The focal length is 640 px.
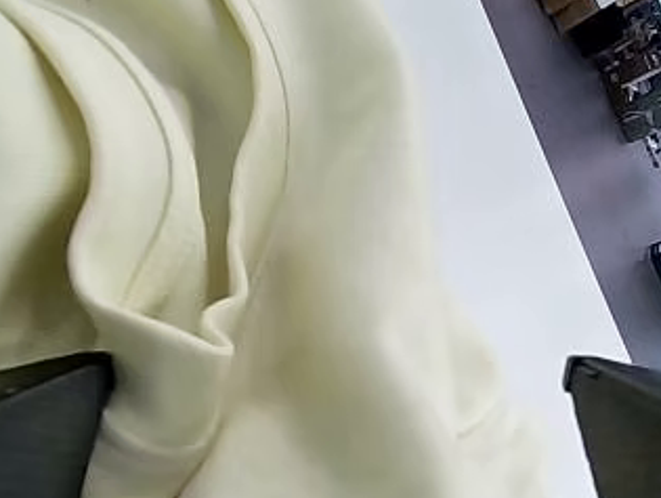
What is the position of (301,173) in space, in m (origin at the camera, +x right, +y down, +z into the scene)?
(-0.006, -0.014, 0.126)

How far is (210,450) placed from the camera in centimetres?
10.2

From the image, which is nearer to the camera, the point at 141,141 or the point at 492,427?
the point at 141,141

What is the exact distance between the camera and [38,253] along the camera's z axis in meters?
0.086

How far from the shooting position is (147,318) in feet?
0.325

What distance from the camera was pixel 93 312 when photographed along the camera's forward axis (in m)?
0.086

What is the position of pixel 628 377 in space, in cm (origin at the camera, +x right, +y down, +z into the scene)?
(4.0, 1.7, 8.2)

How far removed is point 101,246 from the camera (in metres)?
0.089

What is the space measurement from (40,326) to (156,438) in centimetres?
2.3

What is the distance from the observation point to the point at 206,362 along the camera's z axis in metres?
0.095

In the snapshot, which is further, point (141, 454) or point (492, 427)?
point (492, 427)

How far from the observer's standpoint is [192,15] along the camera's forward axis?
0.417ft

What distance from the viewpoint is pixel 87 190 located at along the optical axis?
90mm

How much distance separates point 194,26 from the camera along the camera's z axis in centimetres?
12.8

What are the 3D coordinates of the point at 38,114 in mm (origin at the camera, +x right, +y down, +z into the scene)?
(-38, -17, 87)

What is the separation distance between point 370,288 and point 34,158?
56 millimetres

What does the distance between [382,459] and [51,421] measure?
51mm

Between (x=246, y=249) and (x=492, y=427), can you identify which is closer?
(x=246, y=249)

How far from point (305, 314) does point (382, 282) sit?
0.015 metres

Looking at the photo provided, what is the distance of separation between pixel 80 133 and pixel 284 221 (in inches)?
1.62

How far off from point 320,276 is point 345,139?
0.029 metres
